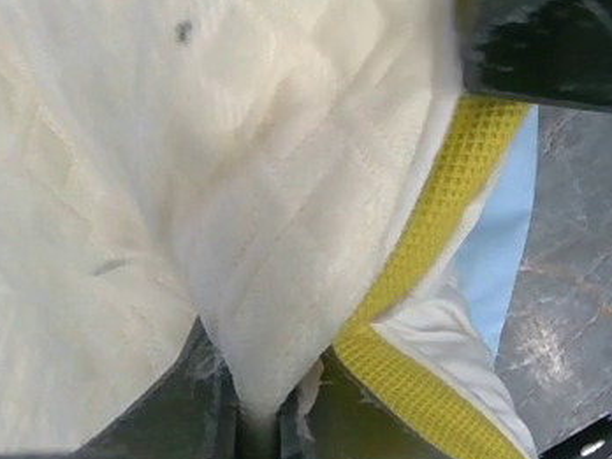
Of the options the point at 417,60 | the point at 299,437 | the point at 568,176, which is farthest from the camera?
the point at 568,176

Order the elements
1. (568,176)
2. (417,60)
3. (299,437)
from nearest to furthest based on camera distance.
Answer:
(299,437)
(417,60)
(568,176)

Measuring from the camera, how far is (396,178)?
0.340ft

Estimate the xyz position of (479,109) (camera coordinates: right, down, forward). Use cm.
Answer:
(2.5, -1.7, 10.9)

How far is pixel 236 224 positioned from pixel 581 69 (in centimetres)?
4.8

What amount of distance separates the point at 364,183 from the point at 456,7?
0.03 m

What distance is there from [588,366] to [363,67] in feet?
0.88

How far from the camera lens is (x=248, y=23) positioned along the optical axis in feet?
0.34

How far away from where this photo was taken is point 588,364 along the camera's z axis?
33.4 centimetres

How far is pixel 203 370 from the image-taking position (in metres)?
0.10

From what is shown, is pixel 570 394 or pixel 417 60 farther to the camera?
pixel 570 394

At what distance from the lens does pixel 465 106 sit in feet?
0.36

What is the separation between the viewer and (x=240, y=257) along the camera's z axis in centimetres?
10.3

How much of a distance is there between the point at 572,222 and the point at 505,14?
9.80 inches

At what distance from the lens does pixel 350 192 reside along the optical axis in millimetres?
102

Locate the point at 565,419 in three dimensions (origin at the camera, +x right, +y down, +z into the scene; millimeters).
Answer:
(113, 83, 337)

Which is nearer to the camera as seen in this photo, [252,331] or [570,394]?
[252,331]

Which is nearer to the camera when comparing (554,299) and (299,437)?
(299,437)

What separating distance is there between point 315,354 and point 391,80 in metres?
0.04

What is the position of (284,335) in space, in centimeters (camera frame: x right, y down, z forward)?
(-0.3, 1.4, 10.0)

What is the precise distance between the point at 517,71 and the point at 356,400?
46 mm

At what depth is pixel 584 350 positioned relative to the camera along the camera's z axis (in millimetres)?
333

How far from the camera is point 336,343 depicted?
0.357 feet
